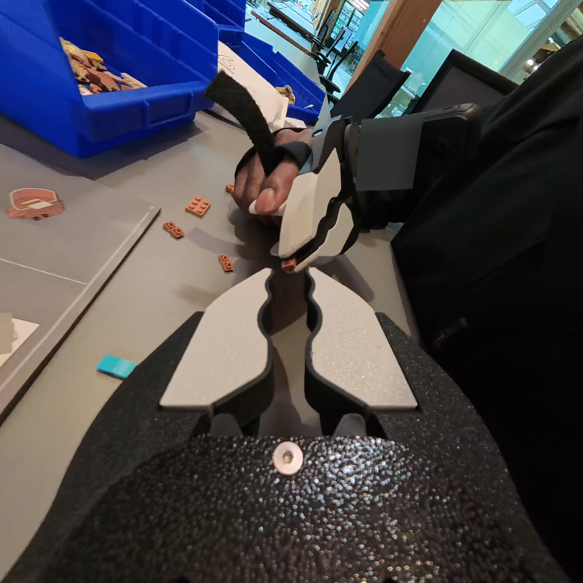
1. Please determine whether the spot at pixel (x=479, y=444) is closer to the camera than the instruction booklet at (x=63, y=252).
yes
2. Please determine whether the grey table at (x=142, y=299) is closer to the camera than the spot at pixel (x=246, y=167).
yes
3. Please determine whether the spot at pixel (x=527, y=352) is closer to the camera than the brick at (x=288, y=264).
no
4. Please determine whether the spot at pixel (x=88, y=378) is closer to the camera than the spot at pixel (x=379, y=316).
no
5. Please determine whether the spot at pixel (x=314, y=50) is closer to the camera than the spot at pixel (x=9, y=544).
no
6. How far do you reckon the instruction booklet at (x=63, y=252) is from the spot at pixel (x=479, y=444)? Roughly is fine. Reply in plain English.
Approximately 22 centimeters.
